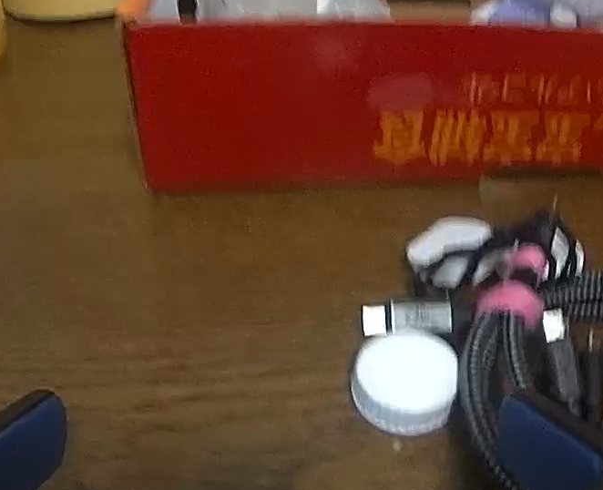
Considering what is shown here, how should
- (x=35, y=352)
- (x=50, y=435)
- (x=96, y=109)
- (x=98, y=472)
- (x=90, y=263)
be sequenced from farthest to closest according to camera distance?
1. (x=96, y=109)
2. (x=90, y=263)
3. (x=35, y=352)
4. (x=98, y=472)
5. (x=50, y=435)

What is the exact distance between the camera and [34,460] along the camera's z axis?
119mm

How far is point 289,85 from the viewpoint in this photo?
0.758 feet

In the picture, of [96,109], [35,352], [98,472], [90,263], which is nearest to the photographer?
[98,472]

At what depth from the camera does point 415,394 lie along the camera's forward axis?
17.2cm

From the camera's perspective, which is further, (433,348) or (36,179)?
(36,179)

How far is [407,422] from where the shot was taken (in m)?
0.172

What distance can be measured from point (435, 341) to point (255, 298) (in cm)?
6.1

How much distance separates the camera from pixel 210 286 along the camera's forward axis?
0.728 feet

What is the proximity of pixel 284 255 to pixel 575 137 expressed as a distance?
12.5cm

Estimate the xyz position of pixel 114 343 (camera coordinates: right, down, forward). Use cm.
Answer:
(-5.7, 3.0, 20.1)

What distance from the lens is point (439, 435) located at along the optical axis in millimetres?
174

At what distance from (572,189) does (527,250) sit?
84 mm

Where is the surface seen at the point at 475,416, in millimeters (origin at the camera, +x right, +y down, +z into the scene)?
(44, 43, 164)

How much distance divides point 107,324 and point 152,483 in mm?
61

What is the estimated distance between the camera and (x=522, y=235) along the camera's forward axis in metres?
0.204

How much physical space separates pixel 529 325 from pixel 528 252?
28 millimetres

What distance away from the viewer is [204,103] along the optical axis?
23.4 cm

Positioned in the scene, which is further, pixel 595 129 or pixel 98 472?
pixel 595 129

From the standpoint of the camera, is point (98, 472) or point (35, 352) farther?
point (35, 352)

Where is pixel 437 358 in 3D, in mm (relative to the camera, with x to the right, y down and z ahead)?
(37, 31, 181)

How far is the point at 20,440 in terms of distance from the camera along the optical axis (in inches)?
4.49

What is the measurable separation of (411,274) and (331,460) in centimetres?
7.4
